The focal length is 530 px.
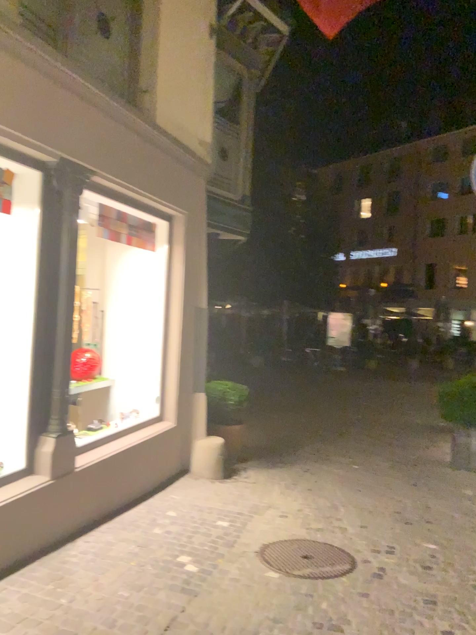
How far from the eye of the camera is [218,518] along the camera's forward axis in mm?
4629

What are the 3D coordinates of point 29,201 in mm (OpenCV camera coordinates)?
(-1509, -798, 3844)

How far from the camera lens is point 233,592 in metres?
3.32

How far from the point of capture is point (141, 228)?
16.3 feet

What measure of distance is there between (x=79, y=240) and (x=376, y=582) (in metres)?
3.17

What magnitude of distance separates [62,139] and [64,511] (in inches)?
102

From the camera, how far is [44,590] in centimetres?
316

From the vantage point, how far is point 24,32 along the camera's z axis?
10.6ft

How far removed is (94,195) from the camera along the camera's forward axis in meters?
4.11

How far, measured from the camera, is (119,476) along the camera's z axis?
176 inches

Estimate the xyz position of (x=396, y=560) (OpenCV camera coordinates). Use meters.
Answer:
(1.19, 1.86, 3.92)

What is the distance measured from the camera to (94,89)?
384 cm

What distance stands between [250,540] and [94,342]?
6.52 ft

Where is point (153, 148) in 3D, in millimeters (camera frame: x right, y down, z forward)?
(-743, -1442, 4711)

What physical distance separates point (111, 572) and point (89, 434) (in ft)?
3.89

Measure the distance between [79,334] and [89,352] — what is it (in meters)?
0.16

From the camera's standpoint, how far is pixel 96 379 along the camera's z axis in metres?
4.11
